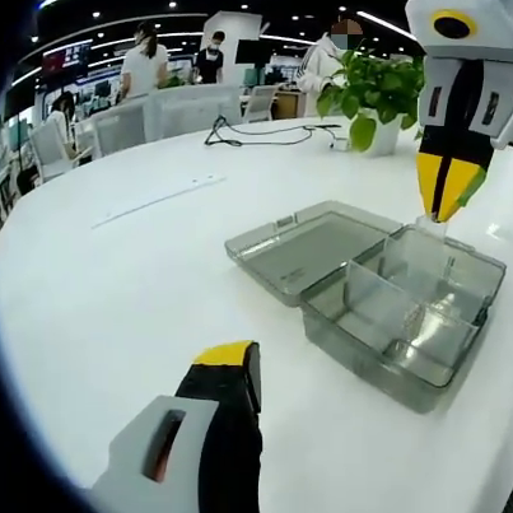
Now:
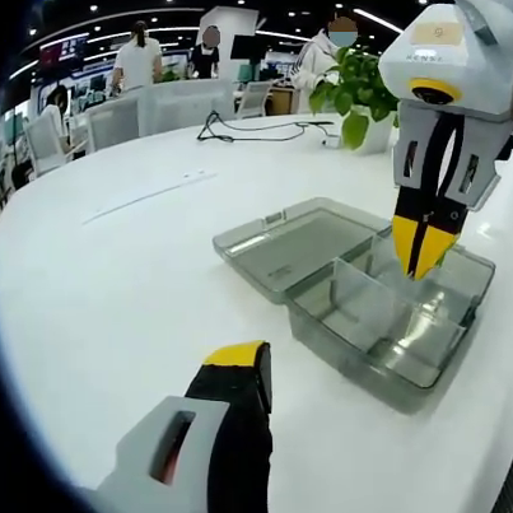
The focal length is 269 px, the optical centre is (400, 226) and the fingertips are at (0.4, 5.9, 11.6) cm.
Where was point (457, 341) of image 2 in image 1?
[470, 341]
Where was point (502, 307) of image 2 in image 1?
out of view
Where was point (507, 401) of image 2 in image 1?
out of view
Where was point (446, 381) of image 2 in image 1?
[459, 380]
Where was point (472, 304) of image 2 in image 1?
[484, 304]
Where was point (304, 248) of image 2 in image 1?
[316, 251]
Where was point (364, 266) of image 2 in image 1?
[377, 268]
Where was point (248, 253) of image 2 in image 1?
[260, 257]
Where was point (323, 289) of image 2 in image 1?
[337, 291]
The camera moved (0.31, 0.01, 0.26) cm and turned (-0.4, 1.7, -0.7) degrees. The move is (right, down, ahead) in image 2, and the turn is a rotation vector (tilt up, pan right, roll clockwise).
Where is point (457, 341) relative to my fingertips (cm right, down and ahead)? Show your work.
Same point in image 1: (470, 341)
Lens distortion: too large to triangulate
Depth ~ 16.0 cm
Right of the camera ~ 3.7 cm
Down from the camera ~ 7.5 cm
Offset = (right, down, depth) - fingertips = (3.7, 7.5, 16.0) - (0.4, 5.9, 11.6) = (3.3, 1.6, 4.4) cm
Between the fingers? no
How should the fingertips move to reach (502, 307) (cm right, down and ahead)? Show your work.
Same point in image 1: out of view, so can't triangulate
Depth ~ 26.6 cm
Right of the camera ~ 11.0 cm
Down from the camera ~ 8.8 cm
Offset = (right, down, depth) - fingertips = (11.0, 8.8, 26.6) - (0.4, 5.9, 11.6) = (10.6, 2.9, 15.0) cm
Between the fingers? no
